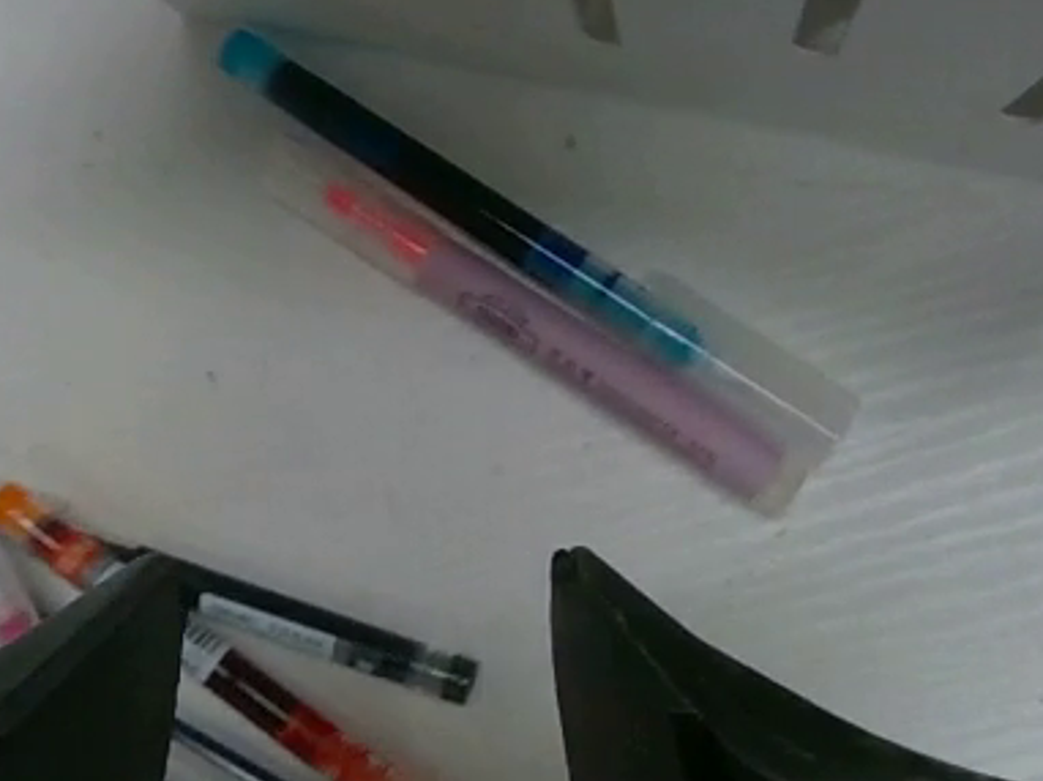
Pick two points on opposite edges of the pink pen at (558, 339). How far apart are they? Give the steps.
True size ≈ 11.7 cm
Opposite edges: (277, 156), (773, 479)
Size in pixels = sqrt((773 - 277)^2 + (479 - 156)^2) = 592 px
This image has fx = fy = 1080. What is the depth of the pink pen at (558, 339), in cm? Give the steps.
Depth = focal length * true size / size in pixels = 1080 * 11.7 / 592 = 21.3 cm
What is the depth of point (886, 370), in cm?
19.4
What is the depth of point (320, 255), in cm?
22.0
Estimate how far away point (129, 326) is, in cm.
23.2
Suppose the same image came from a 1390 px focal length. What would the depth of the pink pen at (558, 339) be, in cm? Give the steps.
Depth = focal length * true size / size in pixels = 1390 * 11.7 / 592 = 27.5 cm
